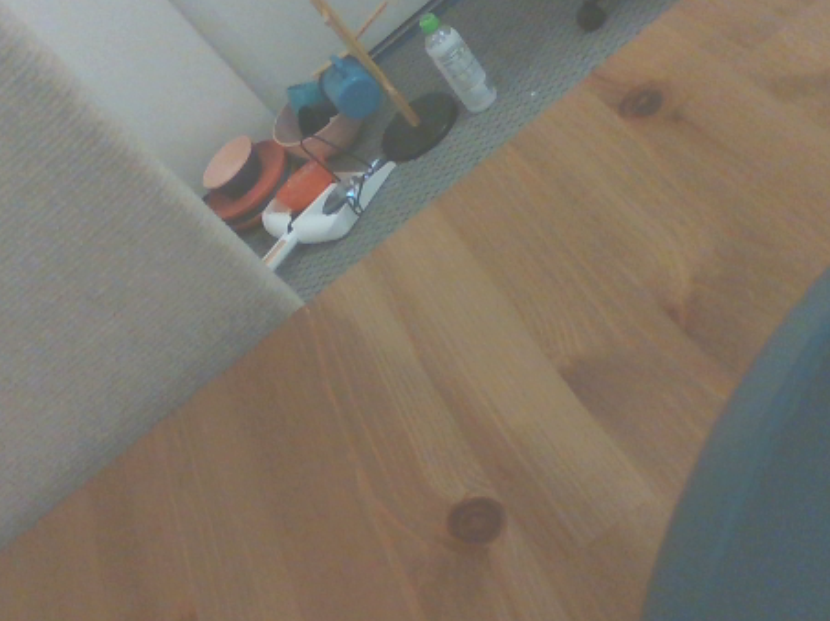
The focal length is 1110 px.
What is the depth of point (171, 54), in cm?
246.1
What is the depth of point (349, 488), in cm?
47.8
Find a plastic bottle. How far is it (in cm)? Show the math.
Location: (446, 44)
Opposite edges: (423, 15), (487, 107)
Size in the image = √((487 − 423)² + (107 − 15)²) = 112 px
True size ≈ 22.2 cm
Depth = focal length × true size ÷ size in the image = 1110 × 22.2 ÷ 112 = 220.0 cm
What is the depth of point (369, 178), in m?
2.283
